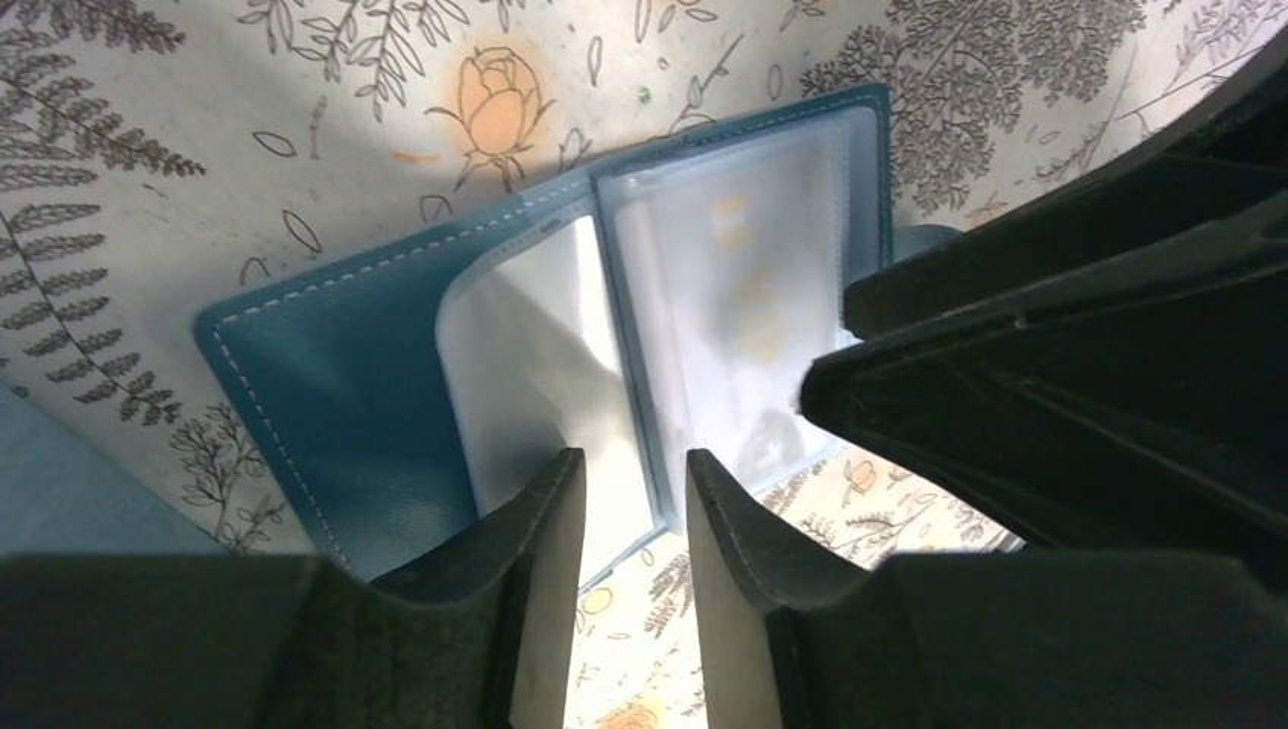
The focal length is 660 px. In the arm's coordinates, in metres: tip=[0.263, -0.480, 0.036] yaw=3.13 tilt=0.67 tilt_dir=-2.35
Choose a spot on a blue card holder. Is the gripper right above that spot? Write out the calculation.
Blue card holder: at (605, 318)
Going straight down, the gripper lands at: (607, 425)
Offset right in the image ≈ 0.000 m
Offset up in the image ≈ 0.027 m
Image right, in the arm's axes = (cos(yaw), sin(yaw)) = (cos(3.13), sin(3.13)) = (-1.000, 0.012)
Image up, in the arm's axes = (-sin(yaw), cos(yaw)) = (-0.012, -1.000)
Move = offset right × image right + offset up × image up = 0.000 × (-1.000, 0.012) + 0.027 × (-0.012, -1.000) = (0.000, -0.027) m
New position = tip + move = (0.263, -0.480) + (0.000, -0.027) = (0.263, -0.507) m
Length of the move = √(0.000² + (-0.027)²) = 0.027 m
Lined up (within 0.02 m)? 0.027 ≥ 0.02, so no
